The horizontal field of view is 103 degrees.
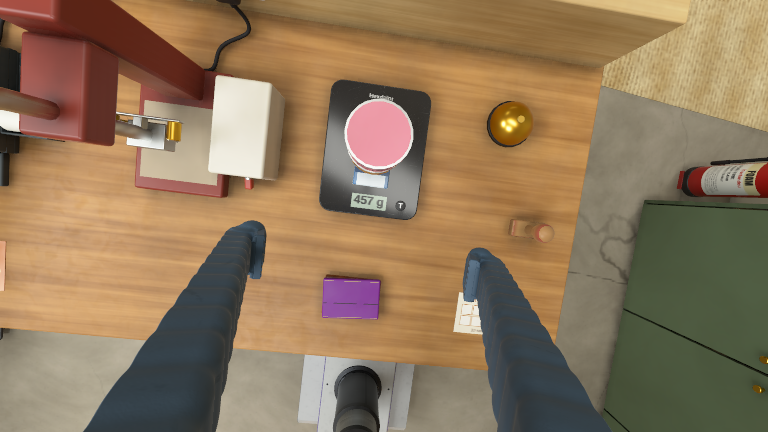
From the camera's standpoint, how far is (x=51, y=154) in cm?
50.3

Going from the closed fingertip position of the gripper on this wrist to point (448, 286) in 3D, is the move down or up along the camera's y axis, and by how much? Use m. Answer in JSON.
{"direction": "down", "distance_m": 0.089}

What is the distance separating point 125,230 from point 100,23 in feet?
1.155

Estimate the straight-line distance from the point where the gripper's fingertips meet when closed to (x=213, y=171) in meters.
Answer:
0.293

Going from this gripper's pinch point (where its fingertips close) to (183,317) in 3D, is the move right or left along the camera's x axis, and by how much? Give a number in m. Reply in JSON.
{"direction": "left", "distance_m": 0.053}

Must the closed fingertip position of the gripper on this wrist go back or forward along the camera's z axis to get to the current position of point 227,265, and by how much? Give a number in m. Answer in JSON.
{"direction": "back", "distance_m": 0.131}

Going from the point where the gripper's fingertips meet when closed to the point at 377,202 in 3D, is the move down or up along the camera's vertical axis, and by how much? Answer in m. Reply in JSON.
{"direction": "up", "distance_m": 0.064}

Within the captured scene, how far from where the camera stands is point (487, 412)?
5.182 ft

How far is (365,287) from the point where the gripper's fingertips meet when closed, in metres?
0.251

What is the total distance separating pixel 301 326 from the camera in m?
0.553

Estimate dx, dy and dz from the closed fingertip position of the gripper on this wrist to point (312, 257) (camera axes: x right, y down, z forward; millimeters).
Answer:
(-111, 33, 244)

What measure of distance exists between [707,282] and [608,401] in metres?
0.797

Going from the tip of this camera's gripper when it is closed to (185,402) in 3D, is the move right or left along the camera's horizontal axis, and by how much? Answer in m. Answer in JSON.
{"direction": "left", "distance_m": 0.029}

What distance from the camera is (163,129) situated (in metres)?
0.412

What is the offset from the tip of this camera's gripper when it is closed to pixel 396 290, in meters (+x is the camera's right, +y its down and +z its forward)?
(0.039, 0.095, 0.258)

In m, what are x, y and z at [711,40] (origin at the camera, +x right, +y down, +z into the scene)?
(1.584, -0.849, 1.476)

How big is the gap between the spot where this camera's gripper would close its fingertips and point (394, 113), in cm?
19.4

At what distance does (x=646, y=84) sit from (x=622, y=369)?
4.594 feet

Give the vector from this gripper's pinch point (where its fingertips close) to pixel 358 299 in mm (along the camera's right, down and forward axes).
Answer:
(-28, 106, 237)

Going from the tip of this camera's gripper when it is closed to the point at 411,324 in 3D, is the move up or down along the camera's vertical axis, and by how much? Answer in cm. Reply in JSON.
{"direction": "down", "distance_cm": 16.0}
